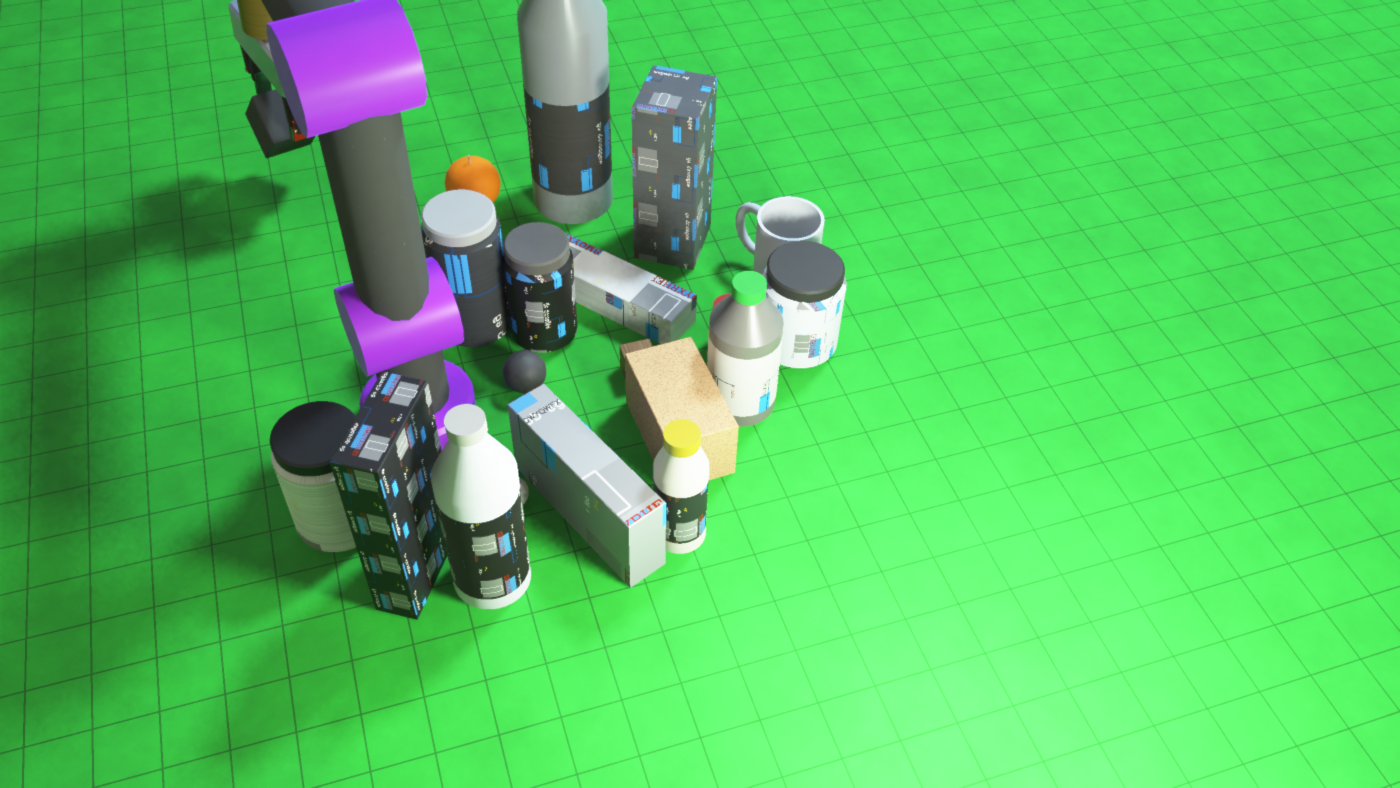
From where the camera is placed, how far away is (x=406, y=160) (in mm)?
941

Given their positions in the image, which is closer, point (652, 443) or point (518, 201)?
point (652, 443)

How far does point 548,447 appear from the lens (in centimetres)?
104.9

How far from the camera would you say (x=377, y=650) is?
1.016 metres

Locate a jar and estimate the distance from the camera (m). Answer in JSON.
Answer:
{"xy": [540, 287], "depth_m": 1.166}

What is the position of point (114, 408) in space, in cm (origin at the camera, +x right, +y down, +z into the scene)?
(-55.1, 1.4, 117.7)

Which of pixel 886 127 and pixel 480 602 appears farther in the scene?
pixel 886 127

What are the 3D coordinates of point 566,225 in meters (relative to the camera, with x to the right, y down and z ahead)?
(-0.146, -0.184, 1.366)

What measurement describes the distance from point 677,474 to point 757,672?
17.3cm

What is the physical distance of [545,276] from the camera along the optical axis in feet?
3.811

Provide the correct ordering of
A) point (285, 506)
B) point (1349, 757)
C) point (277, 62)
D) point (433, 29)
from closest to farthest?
point (277, 62)
point (1349, 757)
point (285, 506)
point (433, 29)

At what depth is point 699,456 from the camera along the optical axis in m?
1.012

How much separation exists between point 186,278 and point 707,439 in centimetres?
59.7

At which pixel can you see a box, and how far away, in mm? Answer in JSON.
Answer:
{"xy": [673, 165], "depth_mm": 1227}

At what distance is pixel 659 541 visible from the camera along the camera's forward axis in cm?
104.5

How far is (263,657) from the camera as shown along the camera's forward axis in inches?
39.72

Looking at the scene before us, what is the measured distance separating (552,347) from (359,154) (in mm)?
366

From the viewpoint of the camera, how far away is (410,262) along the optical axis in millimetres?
999
